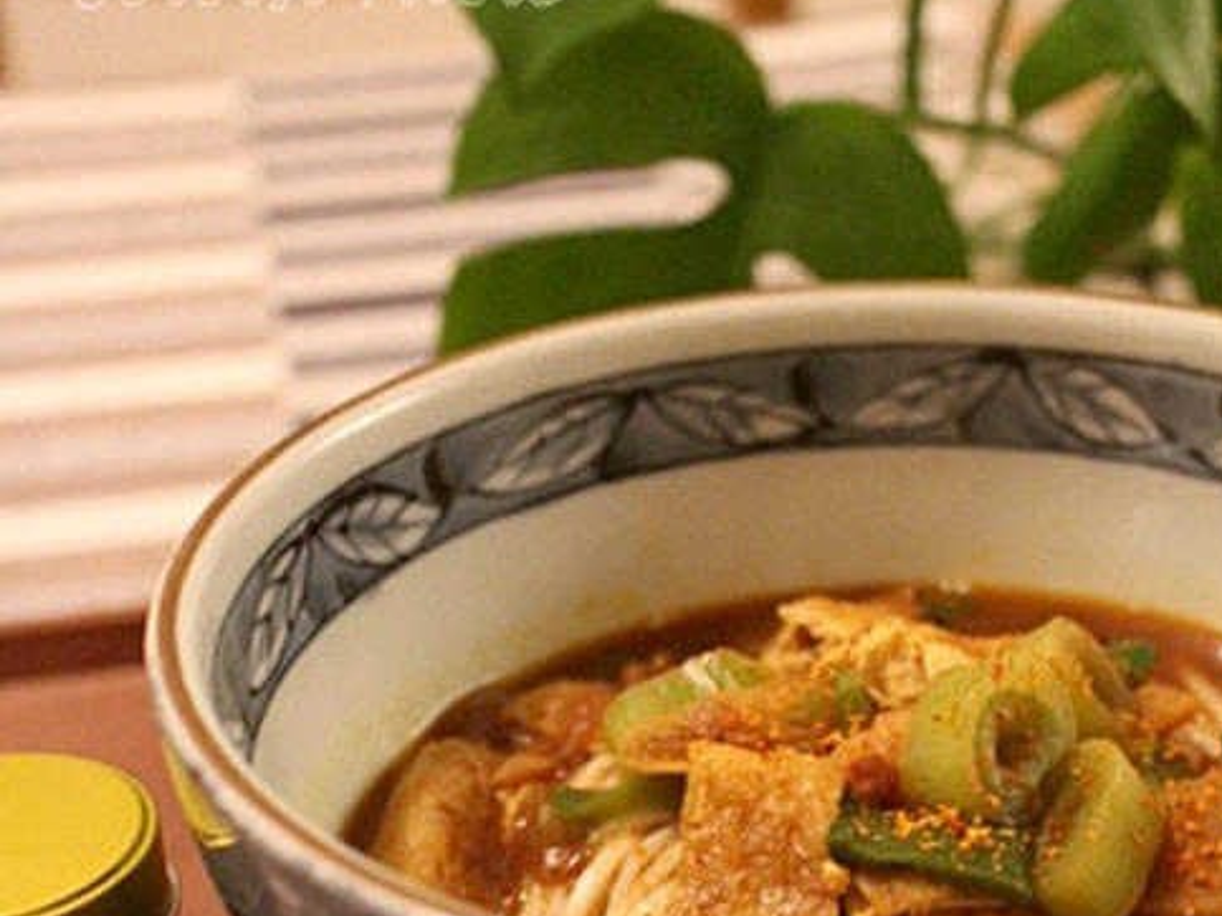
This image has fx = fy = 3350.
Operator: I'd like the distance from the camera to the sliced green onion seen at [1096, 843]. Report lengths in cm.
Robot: Approximately 43.3 centimeters.
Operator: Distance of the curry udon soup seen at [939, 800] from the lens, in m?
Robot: Approximately 0.443 meters.
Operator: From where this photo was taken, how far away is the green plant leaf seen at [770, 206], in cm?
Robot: That's 60.6 centimeters.
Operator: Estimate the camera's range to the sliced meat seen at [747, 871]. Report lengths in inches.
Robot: The sliced meat seen at [747, 871] sits about 17.1 inches away.
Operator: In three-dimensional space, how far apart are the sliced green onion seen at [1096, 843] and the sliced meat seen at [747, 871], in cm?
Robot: Estimated: 4.5 centimeters.
